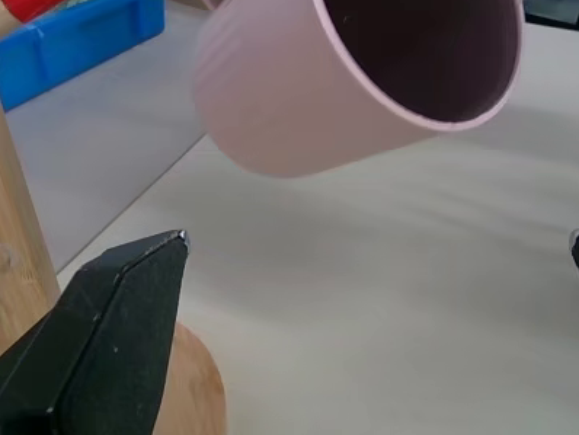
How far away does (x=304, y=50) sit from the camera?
5.90 inches

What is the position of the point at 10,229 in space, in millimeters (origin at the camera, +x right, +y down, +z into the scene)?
(-94, 4, 200)

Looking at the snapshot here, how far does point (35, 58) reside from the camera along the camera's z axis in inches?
20.12

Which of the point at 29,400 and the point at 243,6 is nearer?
the point at 29,400

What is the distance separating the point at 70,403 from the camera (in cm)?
6.2

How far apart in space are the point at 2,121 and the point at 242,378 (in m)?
0.159

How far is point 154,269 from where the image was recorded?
8.8cm

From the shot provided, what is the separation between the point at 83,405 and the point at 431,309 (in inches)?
10.53

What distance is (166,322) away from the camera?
9.2 cm

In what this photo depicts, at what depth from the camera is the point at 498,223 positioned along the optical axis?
36.8 cm

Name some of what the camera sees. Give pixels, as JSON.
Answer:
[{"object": "mug", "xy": [349, 29]}]

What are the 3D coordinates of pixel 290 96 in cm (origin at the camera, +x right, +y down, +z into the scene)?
(0.0, -3.5, 16.6)

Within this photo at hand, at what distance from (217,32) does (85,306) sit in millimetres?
136

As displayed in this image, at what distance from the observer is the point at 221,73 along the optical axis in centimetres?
18.9

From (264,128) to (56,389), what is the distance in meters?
0.134

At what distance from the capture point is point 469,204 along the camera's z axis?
386mm

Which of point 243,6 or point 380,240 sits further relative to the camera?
point 380,240

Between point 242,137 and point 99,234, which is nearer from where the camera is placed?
point 242,137
